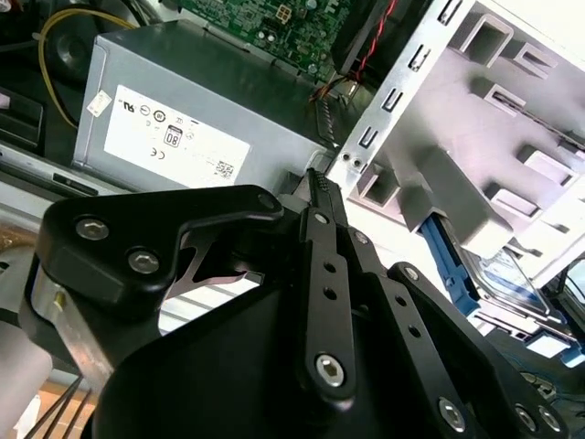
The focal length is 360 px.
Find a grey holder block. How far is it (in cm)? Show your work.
Pixel: (482, 37)
Endpoints: (468, 58), (496, 17)
Apparent size = √((496 − 468)² + (58 − 17)²) = 50 px
Actual size ≈ 3.8 cm
Distance from the camera = focal length × actual size ÷ apparent size = 360 × 3.8 ÷ 50 = 27.4 cm
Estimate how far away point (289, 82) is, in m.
0.299
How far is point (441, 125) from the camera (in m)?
0.349
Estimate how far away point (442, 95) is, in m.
0.334
